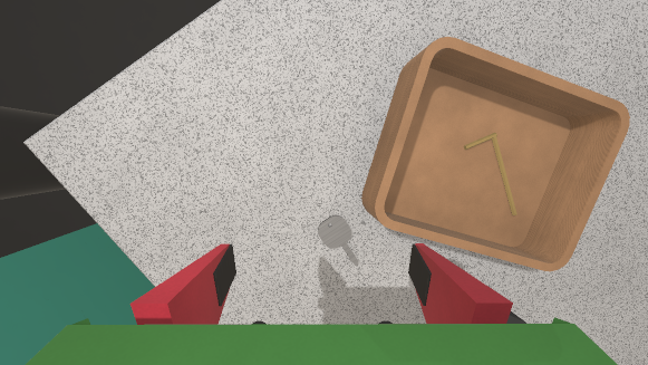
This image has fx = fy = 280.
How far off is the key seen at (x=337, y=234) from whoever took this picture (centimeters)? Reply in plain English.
The estimated depth of the key seen at (x=337, y=234) from the camera is 25.9 centimetres.

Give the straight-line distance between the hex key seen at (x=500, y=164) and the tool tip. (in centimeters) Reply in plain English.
Measured from the fingertips, the hex key seen at (x=500, y=164) is 21.2 centimetres away.

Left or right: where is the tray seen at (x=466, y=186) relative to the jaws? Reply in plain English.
For alignment with the tray seen at (x=466, y=186), the direction of travel is right.

